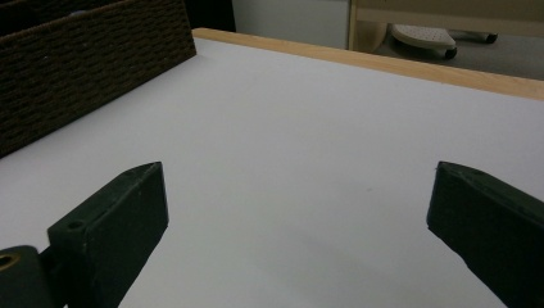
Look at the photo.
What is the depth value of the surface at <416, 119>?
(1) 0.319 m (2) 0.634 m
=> (1) 0.319 m
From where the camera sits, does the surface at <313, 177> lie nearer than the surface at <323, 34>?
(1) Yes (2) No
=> (1) Yes
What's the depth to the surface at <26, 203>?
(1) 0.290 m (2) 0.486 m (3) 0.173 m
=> (1) 0.290 m
